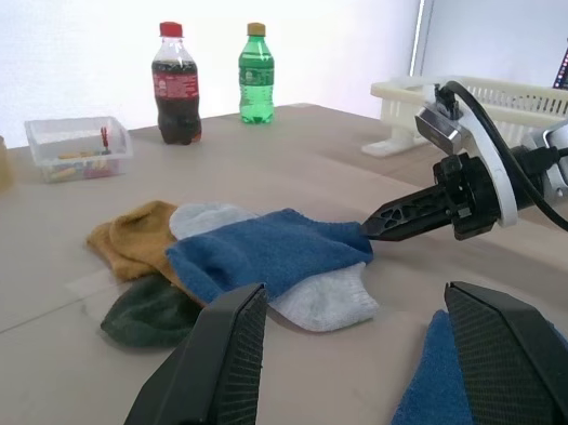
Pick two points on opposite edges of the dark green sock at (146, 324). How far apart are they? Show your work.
True span ~ 4.8 cm
Endpoints: (129, 346), (176, 286)
Span in the image = sqrt((176 - 129)**2 + (346 - 286)**2) = 76 px
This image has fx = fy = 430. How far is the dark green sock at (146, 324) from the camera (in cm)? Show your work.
Distance = focal length * true span / span in the image = 430 * 4.8 / 76 = 27.2 cm
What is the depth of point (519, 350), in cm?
6.9
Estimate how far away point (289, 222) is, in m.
0.364
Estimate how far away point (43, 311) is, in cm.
28.1
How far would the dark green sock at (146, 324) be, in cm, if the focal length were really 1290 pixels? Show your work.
Distance = focal length * true span / span in the image = 1290 * 4.8 / 76 = 81.5 cm
